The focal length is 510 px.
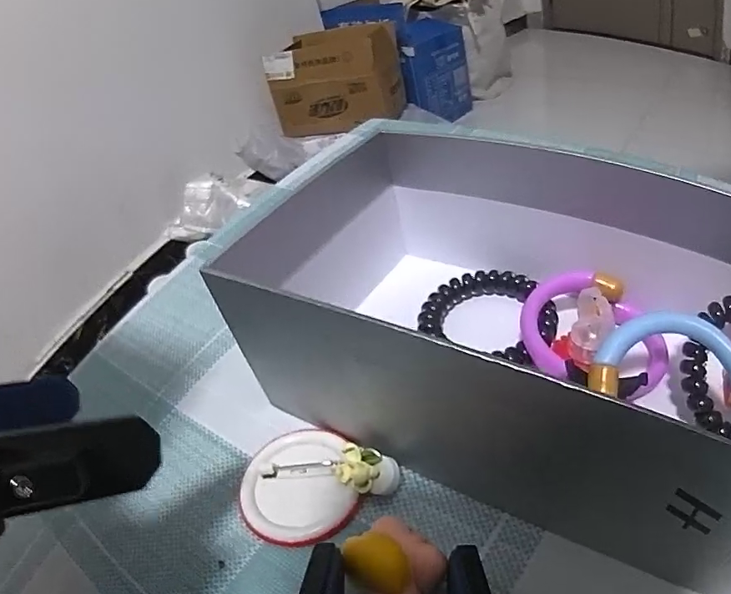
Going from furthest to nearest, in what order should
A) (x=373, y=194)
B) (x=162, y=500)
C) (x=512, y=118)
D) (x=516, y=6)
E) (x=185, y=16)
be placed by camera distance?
(x=516, y=6), (x=512, y=118), (x=185, y=16), (x=373, y=194), (x=162, y=500)

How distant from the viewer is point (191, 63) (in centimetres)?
100.3

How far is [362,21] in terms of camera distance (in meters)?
1.20

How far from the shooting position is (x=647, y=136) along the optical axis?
3.917 ft

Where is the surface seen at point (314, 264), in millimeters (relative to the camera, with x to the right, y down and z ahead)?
(-18, -12, 185)

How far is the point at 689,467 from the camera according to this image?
7.8 cm

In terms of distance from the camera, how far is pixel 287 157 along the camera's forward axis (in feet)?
3.71

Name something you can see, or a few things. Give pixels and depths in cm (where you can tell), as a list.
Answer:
- purple ring (529, 327)
- grey box (552, 455): 10.1 cm
- red-rimmed white badge (300, 494): 14.9 cm
- blue ring (676, 340)

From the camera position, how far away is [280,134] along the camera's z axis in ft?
3.89

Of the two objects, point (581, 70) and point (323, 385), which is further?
point (581, 70)

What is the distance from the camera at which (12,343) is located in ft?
2.77

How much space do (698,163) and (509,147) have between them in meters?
1.21

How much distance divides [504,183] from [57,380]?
0.18 m

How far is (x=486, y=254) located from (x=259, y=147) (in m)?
1.06

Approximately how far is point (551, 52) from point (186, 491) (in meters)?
2.17

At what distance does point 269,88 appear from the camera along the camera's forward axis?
1.18 m

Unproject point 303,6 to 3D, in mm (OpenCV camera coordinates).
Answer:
(-166, -769, 1181)

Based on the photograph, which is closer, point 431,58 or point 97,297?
point 97,297
